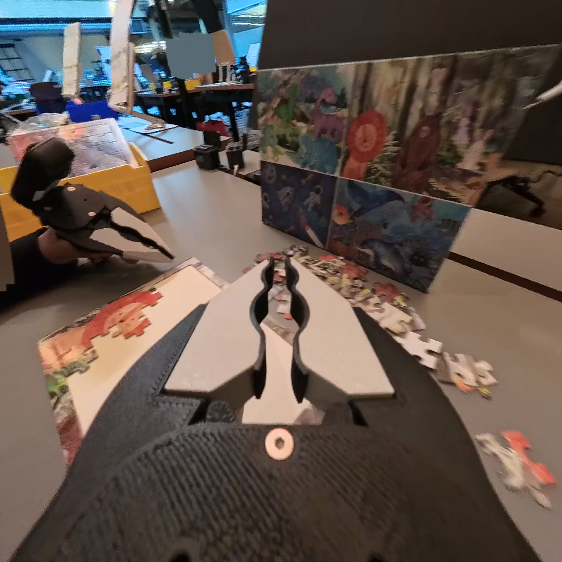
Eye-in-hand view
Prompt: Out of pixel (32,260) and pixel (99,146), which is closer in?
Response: pixel (32,260)

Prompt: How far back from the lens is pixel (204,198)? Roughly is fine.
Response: 56 centimeters

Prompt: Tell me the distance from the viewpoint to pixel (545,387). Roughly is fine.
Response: 20 centimeters

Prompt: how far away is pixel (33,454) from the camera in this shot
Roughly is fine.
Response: 20 centimeters

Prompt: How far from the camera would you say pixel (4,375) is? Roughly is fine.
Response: 26 centimeters

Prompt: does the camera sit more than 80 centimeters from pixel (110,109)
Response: yes

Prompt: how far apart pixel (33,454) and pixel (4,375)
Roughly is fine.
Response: 12 centimeters

